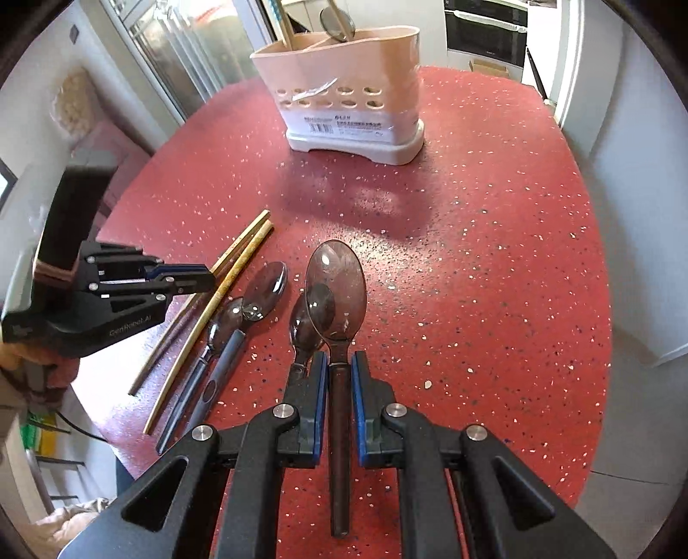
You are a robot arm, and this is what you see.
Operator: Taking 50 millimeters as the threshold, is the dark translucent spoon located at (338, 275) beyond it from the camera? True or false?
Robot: true
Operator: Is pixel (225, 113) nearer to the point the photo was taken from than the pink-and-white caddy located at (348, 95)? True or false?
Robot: false
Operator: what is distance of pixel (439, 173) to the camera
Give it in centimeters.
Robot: 21.9 centimeters
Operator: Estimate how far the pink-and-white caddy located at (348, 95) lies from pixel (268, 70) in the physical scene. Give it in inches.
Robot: 3.3 inches
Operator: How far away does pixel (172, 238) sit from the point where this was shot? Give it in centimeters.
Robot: 26.6 centimeters
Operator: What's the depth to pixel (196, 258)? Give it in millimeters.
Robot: 240 millimeters
